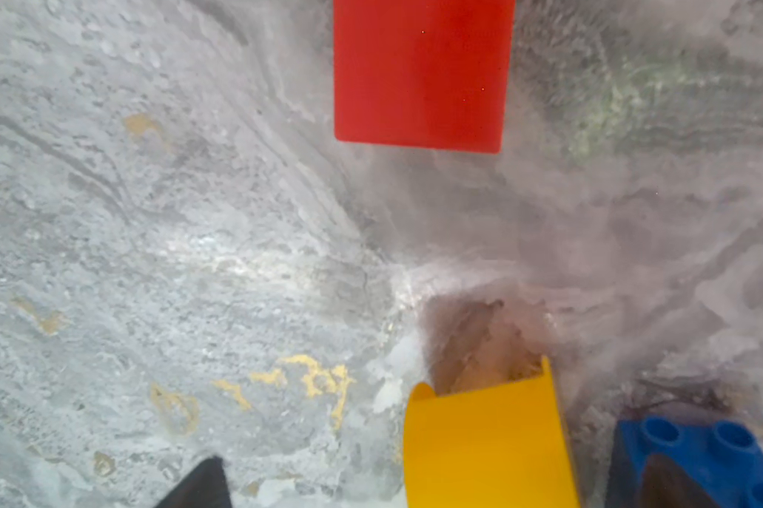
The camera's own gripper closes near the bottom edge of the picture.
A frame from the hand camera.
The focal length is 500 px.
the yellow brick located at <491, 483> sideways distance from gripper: right: 1.2 centimeters
